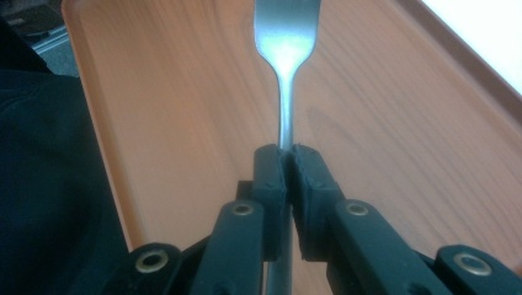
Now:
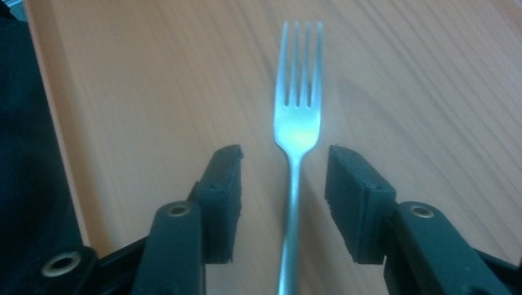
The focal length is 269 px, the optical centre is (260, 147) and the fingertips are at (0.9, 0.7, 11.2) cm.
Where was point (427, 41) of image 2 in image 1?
[371, 77]
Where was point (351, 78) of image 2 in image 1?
[317, 106]
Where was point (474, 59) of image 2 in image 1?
[406, 89]
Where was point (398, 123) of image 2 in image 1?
[352, 137]
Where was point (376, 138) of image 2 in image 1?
[336, 149]
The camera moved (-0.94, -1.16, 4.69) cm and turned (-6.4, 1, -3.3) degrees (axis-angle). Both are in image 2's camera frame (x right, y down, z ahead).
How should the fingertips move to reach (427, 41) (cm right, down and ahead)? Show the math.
In image 1: (371, 77)
Lens distortion: small
Without the rotation = (371, 77) rotated by (6.4, -1, 3.3) degrees = (374, 51)
Shift in x = 374 − 427 = -53 px
Pixels from centre = 374 − 260 = 114 px
Depth = (focal length × move right − pixels from centre × move ahead) ÷ shift = (269 × (-0.94) − 114 × 4.69) ÷ (-53) = (-252.86 − 534.66) ÷ (-53) = -787.52 ÷ (-53) = 14.9 cm
Right of the camera ≈ 9.4 cm
Down from the camera ≈ -6.0 cm
From the fingertips = (right, down, depth) − fingertips = (9.4, -6.0, 14.9) − (0.9, 0.7, 11.2) = (8.5, -6.7, 3.7) cm
Would the fingertips close on that exact spot? no
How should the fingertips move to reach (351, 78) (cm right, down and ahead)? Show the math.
In image 1: (317, 106)
Lens distortion: small
Without the rotation = (317, 106) rotated by (6.4, -1, 3.3) degrees = (317, 78)
Shift in x = 317 − 351 = -34 px
Pixels from centre = 317 − 260 = 57 px
Depth = (focal length × move right − pixels from centre × move ahead) ÷ shift = (269 × (-0.94) − 57 × 4.69) ÷ (-34) = (-252.86 − 267.33) ÷ (-34) = -520.19 ÷ (-34) = 15.3 cm
Right of the camera = (x − centre x) × depth ÷ focal length = (351 − 260) × 15.3 ÷ 269 = 5.2 cm
Down from the camera = (y − centre y) × depth ÷ focal length = (78 − 147) × 15.3 ÷ 269 = -3.9 cm
From the fingertips = (right, down, depth) − fingertips = (5.2, -3.9, 15.3) − (0.9, 0.7, 11.2) = (4.3, -4.6, 4.1) cm
Would the fingertips close on that exact spot? no
